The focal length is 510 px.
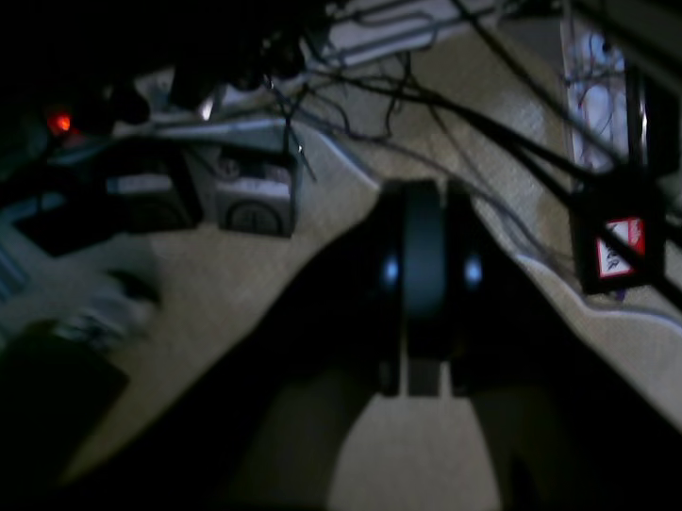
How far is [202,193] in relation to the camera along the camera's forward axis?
0.55 meters

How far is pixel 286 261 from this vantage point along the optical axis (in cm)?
56.5

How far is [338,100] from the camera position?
480 mm

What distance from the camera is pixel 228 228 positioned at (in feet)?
1.80

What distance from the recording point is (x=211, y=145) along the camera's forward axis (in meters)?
0.52

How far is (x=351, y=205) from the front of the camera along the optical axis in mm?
539
